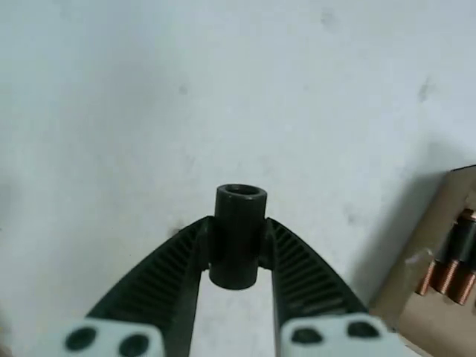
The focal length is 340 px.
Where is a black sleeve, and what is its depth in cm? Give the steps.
Location: (239, 231)
Endpoints: (232, 289), (243, 184)
Size in the image = √((243 − 232)² + (289 − 184)²) = 106 px
True size ≈ 4.3 cm
Distance from the camera = focal length × true size / size in the image = 340 × 4.3 / 106 = 13.8 cm
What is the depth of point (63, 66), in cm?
31.7
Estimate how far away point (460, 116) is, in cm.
30.2
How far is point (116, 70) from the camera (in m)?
0.32
